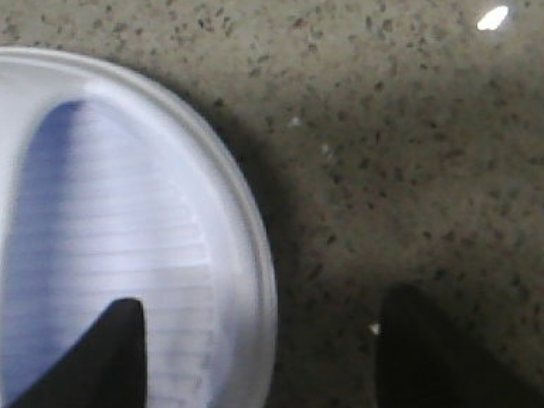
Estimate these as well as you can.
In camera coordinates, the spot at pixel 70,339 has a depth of 0.145 metres.
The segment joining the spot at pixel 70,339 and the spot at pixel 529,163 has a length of 0.109 metres.
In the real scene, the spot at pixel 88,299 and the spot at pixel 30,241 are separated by 0.017 metres, point to point.
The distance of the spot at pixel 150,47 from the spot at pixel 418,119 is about 0.071 metres.
